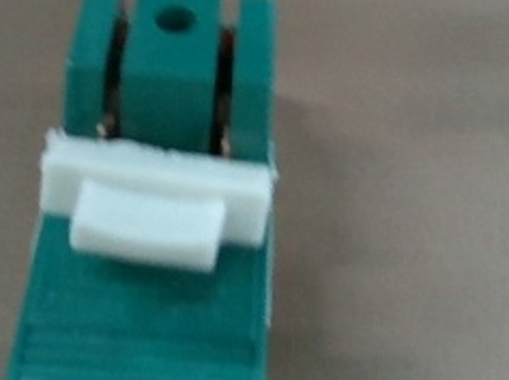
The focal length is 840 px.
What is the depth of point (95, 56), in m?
0.164
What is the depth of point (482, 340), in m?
0.180
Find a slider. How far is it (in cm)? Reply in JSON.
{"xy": [157, 200], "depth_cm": 13.5}
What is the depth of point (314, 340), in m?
0.178
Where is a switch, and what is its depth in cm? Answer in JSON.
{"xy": [144, 293], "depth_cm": 14.7}
